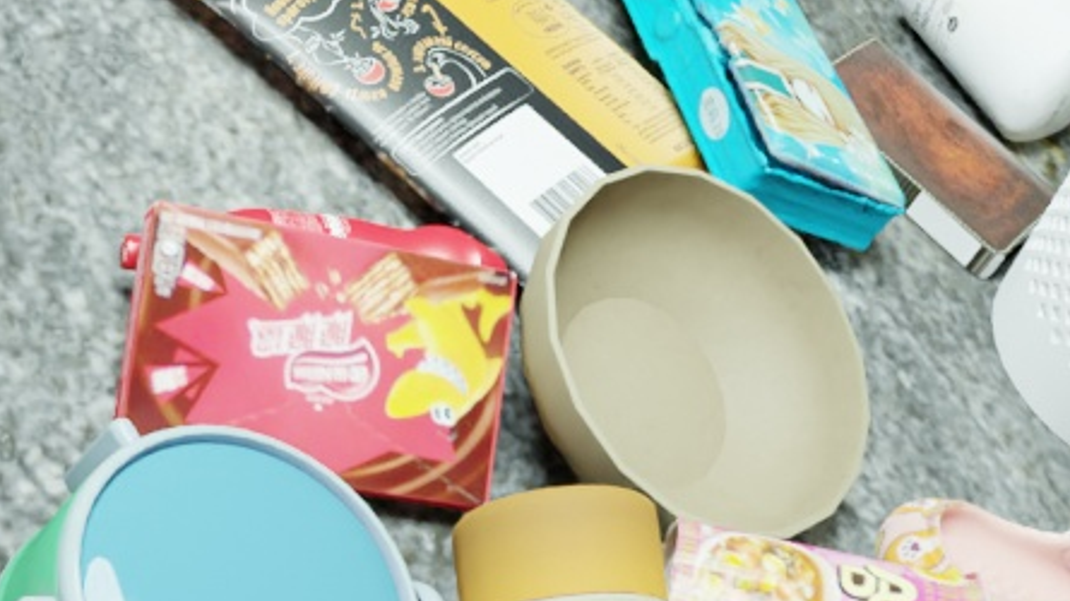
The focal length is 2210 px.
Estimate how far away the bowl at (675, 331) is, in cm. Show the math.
Edge pixels: (694, 169), (697, 521)
Physical size ~ 13.4 cm
Size in pixels = sqrt((697 - 694)**2 + (521 - 169)**2) = 352 px
Distance = focal length * physical size / size in pixels = 2210 * 13.4 / 352 = 84.1 cm
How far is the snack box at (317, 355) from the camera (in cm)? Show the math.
Edge pixels: (125, 353), (511, 353)
Physical size ~ 13.6 cm
Size in pixels = 511 - 125 = 386 px
Distance = focal length * physical size / size in pixels = 2210 * 13.6 / 386 = 77.9 cm
